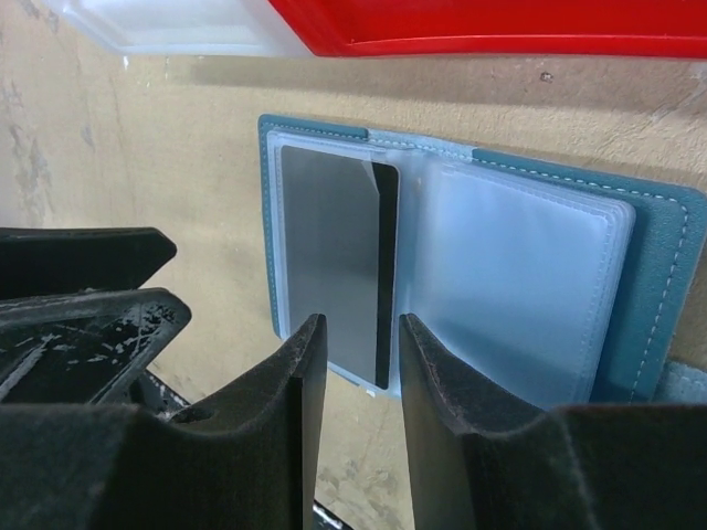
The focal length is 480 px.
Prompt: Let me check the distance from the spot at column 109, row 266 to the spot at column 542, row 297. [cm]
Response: It comes to 15.3 cm.

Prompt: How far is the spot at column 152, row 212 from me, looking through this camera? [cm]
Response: Roughly 28.8 cm from the viewpoint.

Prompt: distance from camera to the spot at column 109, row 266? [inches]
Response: Estimated at 7.2 in.

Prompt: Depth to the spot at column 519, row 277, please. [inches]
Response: It's 5.1 in away.

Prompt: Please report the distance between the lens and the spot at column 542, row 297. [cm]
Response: Its depth is about 12.7 cm.

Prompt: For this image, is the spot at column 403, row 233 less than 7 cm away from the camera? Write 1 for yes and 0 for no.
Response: 0

